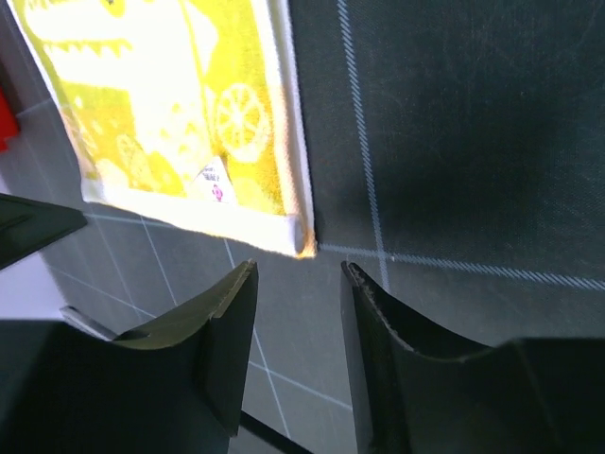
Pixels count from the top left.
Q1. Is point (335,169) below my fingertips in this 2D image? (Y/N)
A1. N.

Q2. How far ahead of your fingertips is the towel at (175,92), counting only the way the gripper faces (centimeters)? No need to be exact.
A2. 9

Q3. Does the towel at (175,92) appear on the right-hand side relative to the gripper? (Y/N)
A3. N.

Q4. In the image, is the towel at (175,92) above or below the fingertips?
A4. Above.

